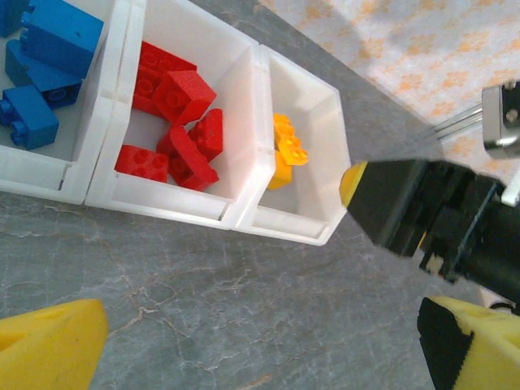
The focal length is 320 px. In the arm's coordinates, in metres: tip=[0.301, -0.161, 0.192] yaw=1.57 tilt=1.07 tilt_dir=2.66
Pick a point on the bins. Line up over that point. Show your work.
Bins: at (280, 231)
Spot straight below the gripper: (98, 332)
Gap right in the picture ≈ 0.140 m
Gap up in the picture ≈ 0.092 m
Picture right, in the arm's axes = (cos(yaw), sin(yaw)) = (cos(1.57), sin(1.57)) = (0.001, 1.000)
Picture up, in the arm's axes = (-sin(yaw), cos(yaw)) = (-1.000, 0.001)
Move = gap right × picture right + gap up × picture up = 0.140 × (0.001, 1.000) + 0.092 × (-1.000, 0.001) = (-0.092, 0.140) m
New position = tip + move = (0.301, -0.161) + (-0.092, 0.140) = (0.209, -0.021) m
Length of the move = √((-0.092)² + 0.140²) = 0.168 m
Lined up to begin with (within 0.02 m)? 0.168 ≥ 0.02, so no
